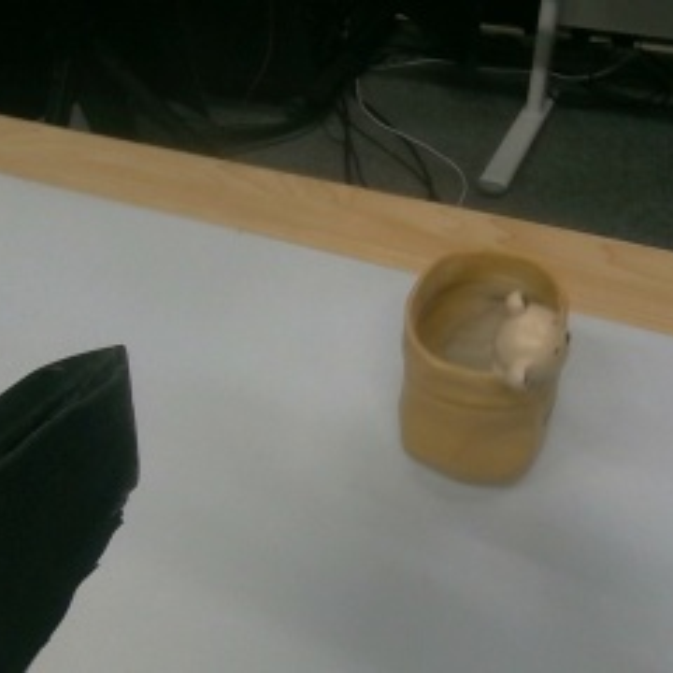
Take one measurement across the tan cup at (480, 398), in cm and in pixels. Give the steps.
Real span ≈ 10.5 cm
Edges: (475, 480), (491, 253)
Span in pixels = √((491 - 475)² + (480 - 253)²) = 228 px
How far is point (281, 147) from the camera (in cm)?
174.5
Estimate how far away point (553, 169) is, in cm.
161.7
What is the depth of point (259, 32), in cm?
155.9
